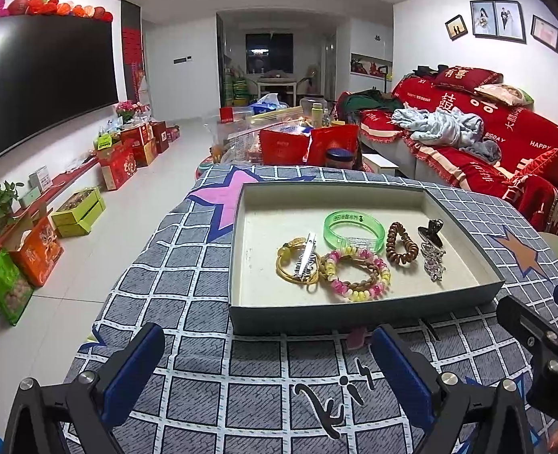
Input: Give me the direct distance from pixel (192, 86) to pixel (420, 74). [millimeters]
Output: 3785
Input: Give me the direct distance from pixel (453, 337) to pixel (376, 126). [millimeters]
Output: 2154
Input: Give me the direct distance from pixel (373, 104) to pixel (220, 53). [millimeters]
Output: 3170
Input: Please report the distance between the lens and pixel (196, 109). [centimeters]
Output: 418.2
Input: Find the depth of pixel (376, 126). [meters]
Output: 1.948
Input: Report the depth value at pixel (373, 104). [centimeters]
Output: 243.2
